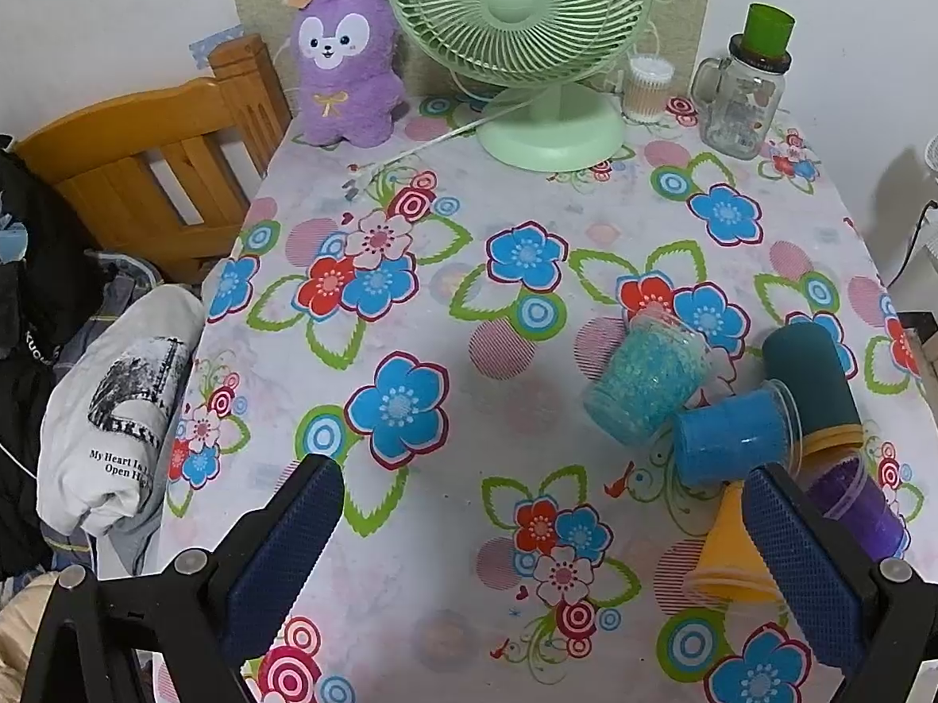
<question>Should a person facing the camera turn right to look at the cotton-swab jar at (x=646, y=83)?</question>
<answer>No.</answer>
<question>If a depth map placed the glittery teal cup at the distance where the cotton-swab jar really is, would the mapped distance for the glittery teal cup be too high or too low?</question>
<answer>Too high.</answer>
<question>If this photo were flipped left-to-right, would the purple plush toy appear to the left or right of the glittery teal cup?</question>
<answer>Right.</answer>
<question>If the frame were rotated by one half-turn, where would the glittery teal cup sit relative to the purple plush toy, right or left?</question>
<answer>Left.</answer>
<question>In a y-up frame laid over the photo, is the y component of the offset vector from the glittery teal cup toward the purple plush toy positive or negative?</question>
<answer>Positive.</answer>
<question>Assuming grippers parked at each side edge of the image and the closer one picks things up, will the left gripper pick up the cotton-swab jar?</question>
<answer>No.</answer>
